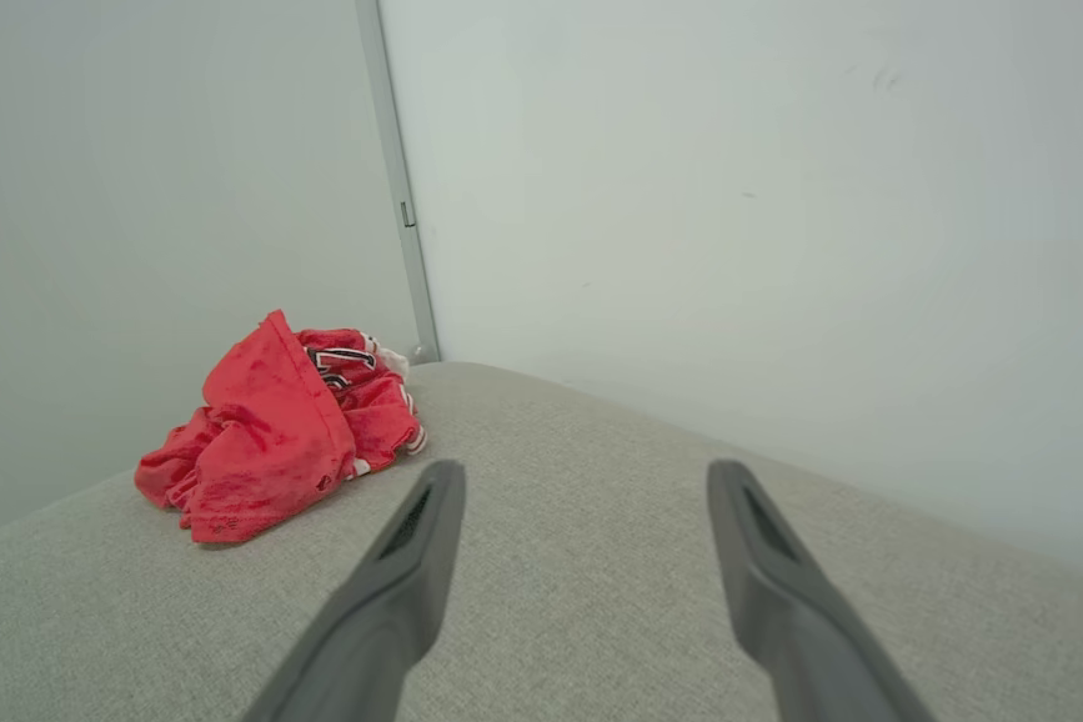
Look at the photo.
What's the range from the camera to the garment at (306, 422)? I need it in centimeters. 40.5
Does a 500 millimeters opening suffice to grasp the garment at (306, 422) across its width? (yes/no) yes
